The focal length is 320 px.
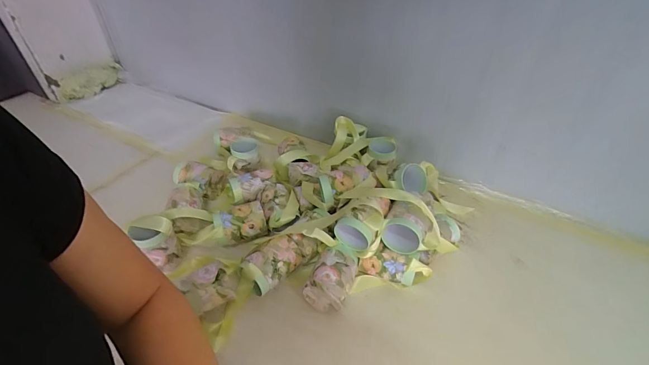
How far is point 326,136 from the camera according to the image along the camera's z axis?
91.4cm

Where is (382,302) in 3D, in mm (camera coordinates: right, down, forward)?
(102, 210, 562)

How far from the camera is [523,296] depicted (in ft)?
1.83

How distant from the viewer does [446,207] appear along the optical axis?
2.471 feet

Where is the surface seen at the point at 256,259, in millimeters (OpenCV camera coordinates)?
(-116, 132, 553)

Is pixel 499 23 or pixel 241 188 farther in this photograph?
pixel 241 188

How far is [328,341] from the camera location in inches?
20.24

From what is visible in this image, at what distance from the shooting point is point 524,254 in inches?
25.04

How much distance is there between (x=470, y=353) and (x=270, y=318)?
31.9 cm

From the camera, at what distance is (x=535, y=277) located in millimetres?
593

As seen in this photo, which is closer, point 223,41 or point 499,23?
point 499,23

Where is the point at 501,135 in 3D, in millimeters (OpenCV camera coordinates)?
(420, -110, 763)

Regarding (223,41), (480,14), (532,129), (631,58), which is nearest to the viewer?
(480,14)

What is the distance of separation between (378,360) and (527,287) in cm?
30.2

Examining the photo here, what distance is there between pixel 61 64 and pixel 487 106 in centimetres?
127.0

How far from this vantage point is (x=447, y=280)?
0.59 metres

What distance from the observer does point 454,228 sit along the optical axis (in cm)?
62.2

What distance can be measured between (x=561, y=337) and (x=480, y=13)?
0.53 meters

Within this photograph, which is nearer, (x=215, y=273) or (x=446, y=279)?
(x=215, y=273)

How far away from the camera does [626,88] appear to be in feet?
2.04

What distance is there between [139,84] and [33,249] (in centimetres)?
111.3

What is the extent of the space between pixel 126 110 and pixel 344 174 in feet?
2.96

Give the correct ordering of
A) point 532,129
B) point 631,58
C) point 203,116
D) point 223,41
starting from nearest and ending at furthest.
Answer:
1. point 631,58
2. point 532,129
3. point 223,41
4. point 203,116
